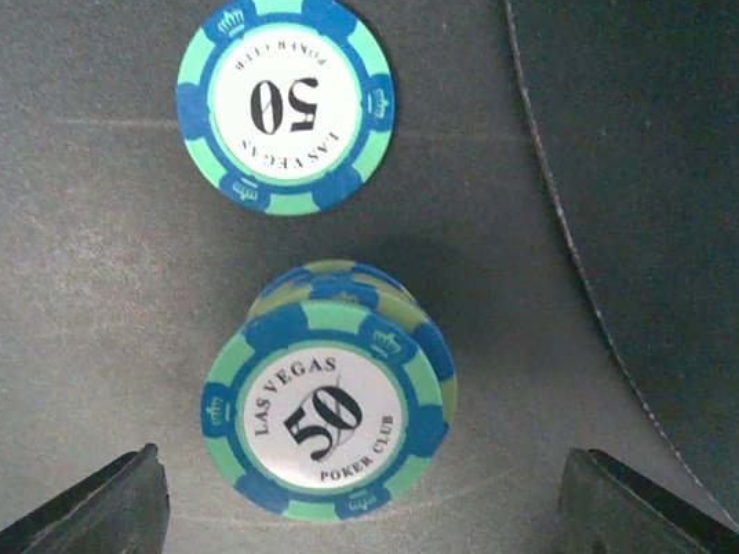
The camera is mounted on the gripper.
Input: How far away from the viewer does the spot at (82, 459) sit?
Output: around 11.6 centimetres
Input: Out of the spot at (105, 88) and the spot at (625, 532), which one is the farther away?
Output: the spot at (105, 88)
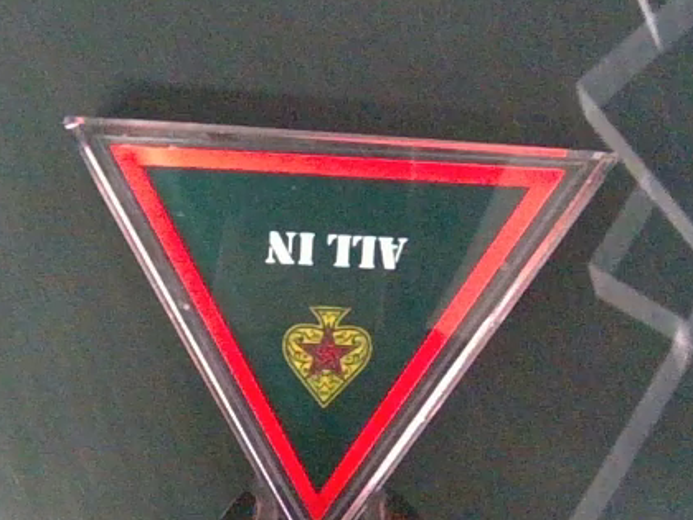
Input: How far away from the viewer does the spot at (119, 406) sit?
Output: around 9.3 centimetres
